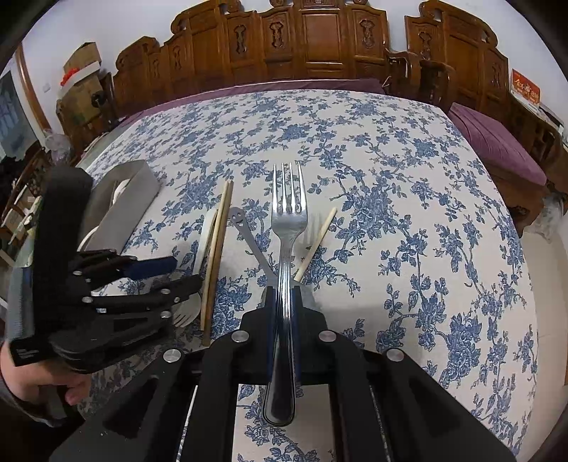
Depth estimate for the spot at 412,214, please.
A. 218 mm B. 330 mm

A

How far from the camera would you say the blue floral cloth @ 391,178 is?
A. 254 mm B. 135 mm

A

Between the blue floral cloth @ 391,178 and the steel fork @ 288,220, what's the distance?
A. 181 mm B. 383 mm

A

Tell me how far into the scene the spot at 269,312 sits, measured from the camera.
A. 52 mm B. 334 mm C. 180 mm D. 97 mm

D

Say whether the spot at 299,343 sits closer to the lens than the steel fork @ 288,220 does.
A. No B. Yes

B

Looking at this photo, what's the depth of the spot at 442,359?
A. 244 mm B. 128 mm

B

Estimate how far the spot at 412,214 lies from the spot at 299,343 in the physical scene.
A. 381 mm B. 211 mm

B

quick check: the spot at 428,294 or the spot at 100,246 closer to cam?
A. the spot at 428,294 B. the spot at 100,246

A

